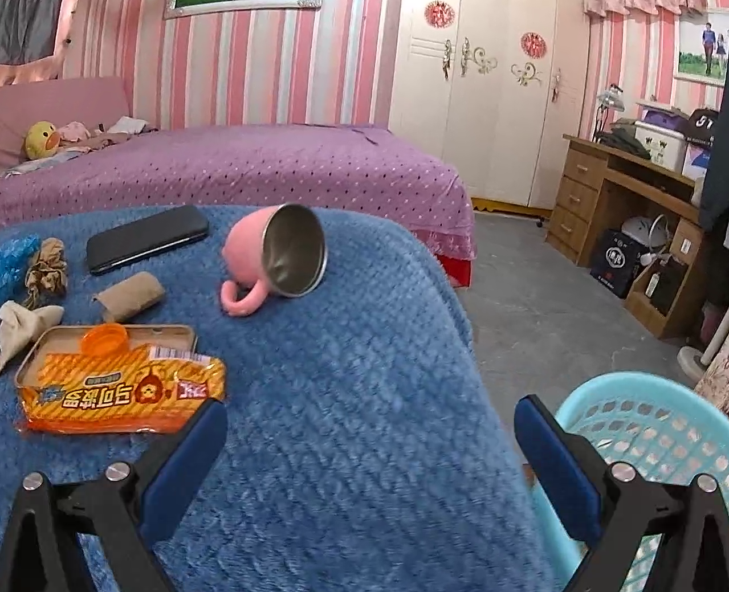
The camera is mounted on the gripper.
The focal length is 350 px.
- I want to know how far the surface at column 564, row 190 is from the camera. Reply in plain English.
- Measured from the camera, the surface at column 564, row 190 is 189.2 cm away.
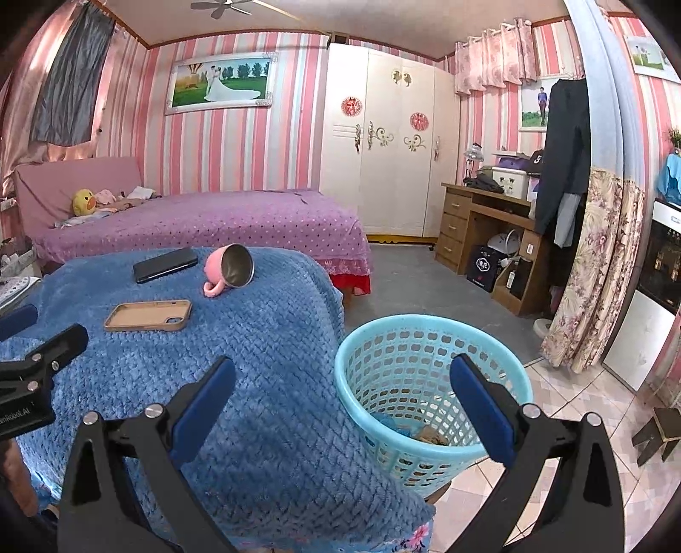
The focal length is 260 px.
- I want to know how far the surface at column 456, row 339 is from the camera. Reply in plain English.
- Measured from the camera, the surface at column 456, row 339 is 37.7 cm away.
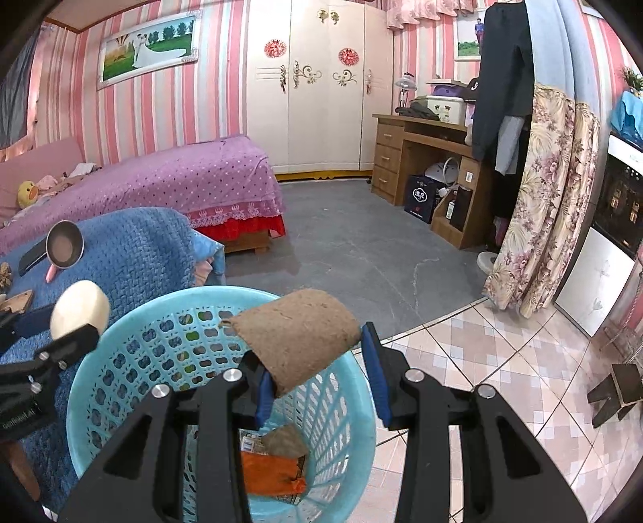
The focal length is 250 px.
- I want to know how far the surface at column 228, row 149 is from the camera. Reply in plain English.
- Measured from the camera, the surface at column 228, row 149 is 122.0 cm away.
